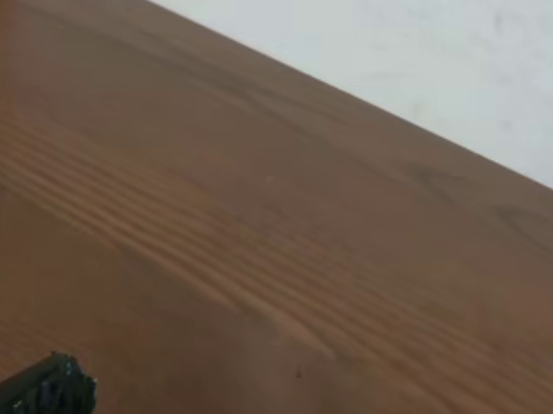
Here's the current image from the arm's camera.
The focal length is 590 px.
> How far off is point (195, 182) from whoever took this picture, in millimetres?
Roughly 407 millimetres from the viewpoint.
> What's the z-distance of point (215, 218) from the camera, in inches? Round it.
Estimated at 15 inches.
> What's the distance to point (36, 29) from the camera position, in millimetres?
About 509 millimetres.
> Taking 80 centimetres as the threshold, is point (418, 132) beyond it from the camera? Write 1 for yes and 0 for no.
0
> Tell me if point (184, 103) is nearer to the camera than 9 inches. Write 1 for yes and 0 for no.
0
